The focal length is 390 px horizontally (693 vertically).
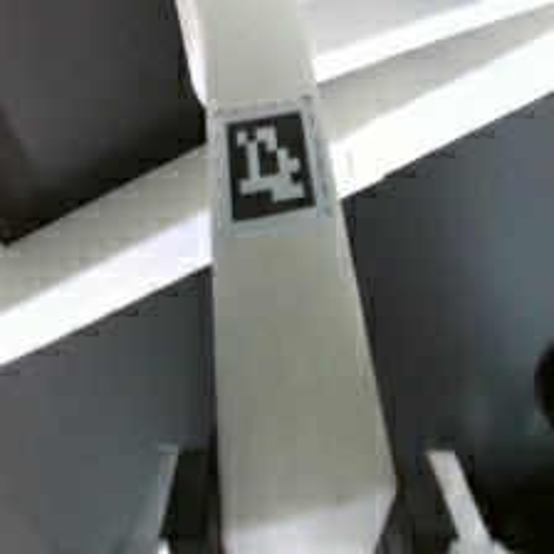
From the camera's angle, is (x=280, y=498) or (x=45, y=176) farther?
(x=45, y=176)

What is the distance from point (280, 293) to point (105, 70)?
0.448 ft

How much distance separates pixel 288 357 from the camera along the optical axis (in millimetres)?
81

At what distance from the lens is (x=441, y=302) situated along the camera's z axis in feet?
0.960

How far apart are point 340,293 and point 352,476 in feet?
0.075

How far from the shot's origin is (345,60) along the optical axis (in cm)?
17.7

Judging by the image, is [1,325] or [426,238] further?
[426,238]

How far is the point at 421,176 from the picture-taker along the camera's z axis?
23.6 cm

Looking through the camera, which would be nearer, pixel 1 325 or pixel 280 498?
pixel 280 498

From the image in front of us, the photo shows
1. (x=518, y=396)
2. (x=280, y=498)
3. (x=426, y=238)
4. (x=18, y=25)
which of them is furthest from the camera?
(x=518, y=396)

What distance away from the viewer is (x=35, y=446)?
29.7cm

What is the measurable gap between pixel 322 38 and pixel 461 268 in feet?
0.529

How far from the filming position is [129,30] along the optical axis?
0.175 meters

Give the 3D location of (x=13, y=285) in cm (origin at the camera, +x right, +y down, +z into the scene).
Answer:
(-13.6, 0.4, 20.0)

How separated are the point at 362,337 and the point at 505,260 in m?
0.247

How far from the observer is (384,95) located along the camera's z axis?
0.180 meters

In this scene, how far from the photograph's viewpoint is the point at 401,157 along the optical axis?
19.1 centimetres

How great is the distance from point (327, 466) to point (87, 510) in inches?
13.44

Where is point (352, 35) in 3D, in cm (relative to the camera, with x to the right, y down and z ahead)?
(3.3, -6.1, 18.0)

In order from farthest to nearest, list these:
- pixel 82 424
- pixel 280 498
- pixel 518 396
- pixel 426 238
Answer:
pixel 518 396
pixel 82 424
pixel 426 238
pixel 280 498

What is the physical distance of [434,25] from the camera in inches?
6.98

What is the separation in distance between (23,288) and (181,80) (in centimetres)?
10.0

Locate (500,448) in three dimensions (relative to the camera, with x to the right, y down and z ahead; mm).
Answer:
(233, 105, 415)
